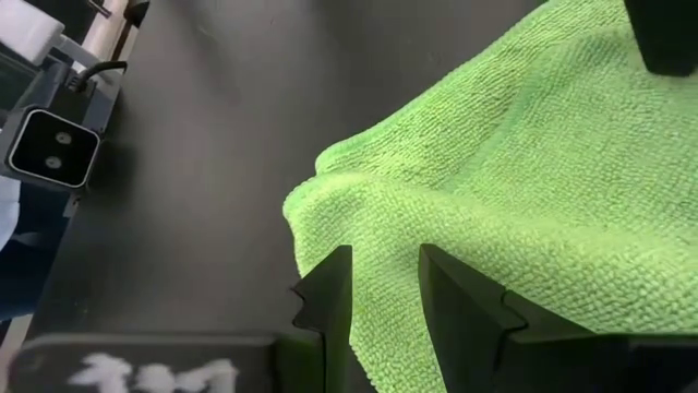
**Question:** The green cloth @ (x=527, y=169) — how much sideways and how much up or down to line up, in millimetres? Roughly is fine. Leave out the unit. Positive means right and down.
**Answer:** [51, -22]

**Question:** 40 mm forward along the gripper axis — would that still leave it short of the green cloth @ (x=527, y=169)? True or false?
**Answer:** False.

